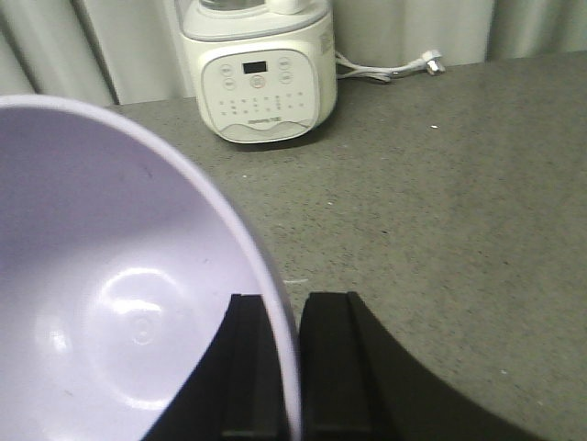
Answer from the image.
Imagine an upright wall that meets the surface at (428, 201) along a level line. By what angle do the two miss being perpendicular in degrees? 0
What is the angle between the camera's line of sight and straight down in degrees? 45
